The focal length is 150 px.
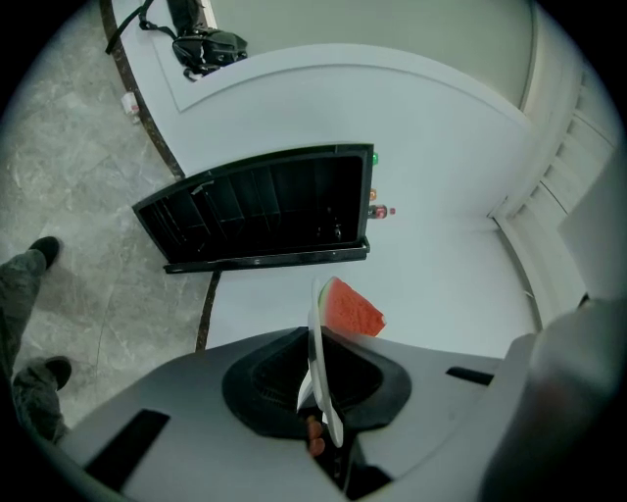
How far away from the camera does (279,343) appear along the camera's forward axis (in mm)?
75

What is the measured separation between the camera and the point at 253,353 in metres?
0.06

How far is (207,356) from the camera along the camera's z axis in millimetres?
51

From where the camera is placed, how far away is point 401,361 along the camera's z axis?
0.05 meters

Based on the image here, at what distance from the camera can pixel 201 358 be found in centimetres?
4.9

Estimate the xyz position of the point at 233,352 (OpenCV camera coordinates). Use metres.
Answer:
(-0.039, 0.050, 0.058)

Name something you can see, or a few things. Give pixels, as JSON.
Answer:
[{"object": "plate", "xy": [319, 358]}, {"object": "watermelon", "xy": [351, 308]}]

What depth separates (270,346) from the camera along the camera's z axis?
0.07 meters

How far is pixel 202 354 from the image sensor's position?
0.170ft

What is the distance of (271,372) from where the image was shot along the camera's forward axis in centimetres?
6.3
